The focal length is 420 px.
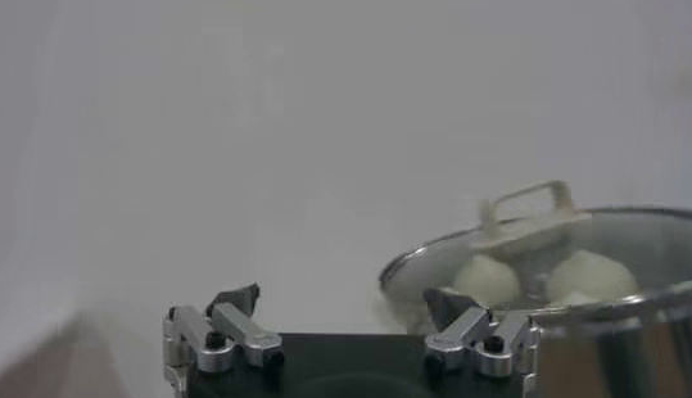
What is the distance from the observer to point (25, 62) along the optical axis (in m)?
0.653

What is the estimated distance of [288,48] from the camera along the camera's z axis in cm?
69.7

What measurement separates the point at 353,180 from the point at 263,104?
0.648 feet

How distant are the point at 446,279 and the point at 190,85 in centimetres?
50.4

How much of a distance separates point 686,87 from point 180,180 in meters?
0.880

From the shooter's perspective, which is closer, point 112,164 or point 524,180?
point 112,164

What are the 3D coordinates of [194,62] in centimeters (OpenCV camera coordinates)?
(-25.1, -22.6, 68.3)

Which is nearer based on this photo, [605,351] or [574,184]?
[605,351]

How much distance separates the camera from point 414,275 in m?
0.465

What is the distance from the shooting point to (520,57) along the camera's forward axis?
2.382ft

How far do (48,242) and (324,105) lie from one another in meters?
0.511

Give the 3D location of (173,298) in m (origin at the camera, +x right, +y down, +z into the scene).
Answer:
(-0.290, 0.167, 0.700)

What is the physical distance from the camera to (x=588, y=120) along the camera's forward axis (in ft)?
2.439

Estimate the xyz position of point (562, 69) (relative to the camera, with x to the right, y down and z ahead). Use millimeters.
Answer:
(371, -221, 732)

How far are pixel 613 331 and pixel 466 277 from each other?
0.227 metres

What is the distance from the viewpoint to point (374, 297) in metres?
0.738

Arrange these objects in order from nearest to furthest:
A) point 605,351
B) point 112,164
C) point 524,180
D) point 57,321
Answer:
1. point 605,351
2. point 57,321
3. point 112,164
4. point 524,180

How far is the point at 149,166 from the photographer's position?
0.685 m

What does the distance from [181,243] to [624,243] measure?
2.024ft

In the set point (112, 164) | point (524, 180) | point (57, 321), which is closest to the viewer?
point (57, 321)

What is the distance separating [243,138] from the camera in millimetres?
698

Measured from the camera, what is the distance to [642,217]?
43.4 centimetres
